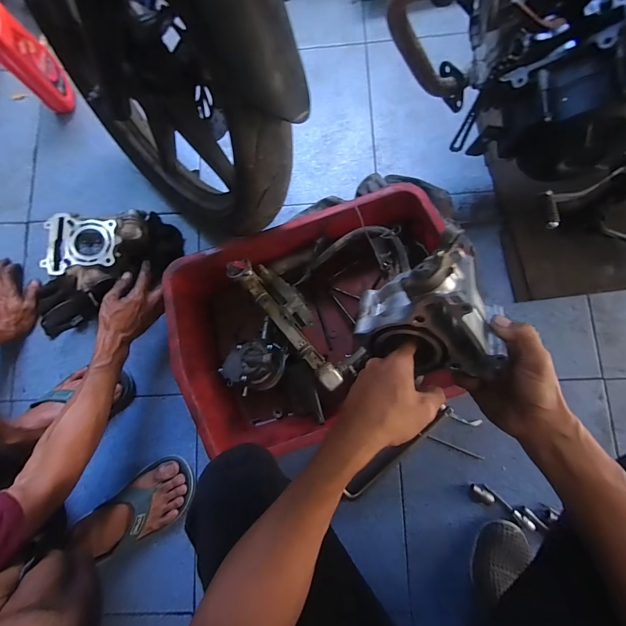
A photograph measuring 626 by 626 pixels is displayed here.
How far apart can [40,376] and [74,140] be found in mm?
573

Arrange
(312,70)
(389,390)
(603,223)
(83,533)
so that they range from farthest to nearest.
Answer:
(312,70) → (603,223) → (83,533) → (389,390)

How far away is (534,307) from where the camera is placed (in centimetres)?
68.4

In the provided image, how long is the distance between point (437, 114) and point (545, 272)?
42.8 centimetres

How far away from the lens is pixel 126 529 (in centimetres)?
62.3

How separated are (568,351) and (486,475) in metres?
0.288

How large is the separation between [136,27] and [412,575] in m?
0.966

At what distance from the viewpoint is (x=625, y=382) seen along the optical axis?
652 mm

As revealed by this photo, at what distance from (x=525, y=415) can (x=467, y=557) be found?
0.457 meters

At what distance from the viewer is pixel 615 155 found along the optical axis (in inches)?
15.88

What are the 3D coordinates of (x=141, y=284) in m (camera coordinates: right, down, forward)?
(-0.313, -0.053, 0.624)

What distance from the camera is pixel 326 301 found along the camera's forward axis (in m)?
0.705

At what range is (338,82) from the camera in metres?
0.812

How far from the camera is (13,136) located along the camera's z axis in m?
0.837

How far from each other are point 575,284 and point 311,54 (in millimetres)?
780

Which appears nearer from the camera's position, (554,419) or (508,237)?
(554,419)

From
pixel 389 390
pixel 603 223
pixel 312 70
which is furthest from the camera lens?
pixel 312 70

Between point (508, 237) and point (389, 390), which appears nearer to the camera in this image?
point (389, 390)

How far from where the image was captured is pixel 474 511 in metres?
0.637

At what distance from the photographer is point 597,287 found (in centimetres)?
68.6

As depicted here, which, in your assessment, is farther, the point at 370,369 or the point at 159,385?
the point at 159,385

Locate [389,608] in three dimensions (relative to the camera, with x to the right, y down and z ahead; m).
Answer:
(0.138, 0.531, 0.614)

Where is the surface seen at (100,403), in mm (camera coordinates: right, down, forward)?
(-352, 150, 567)
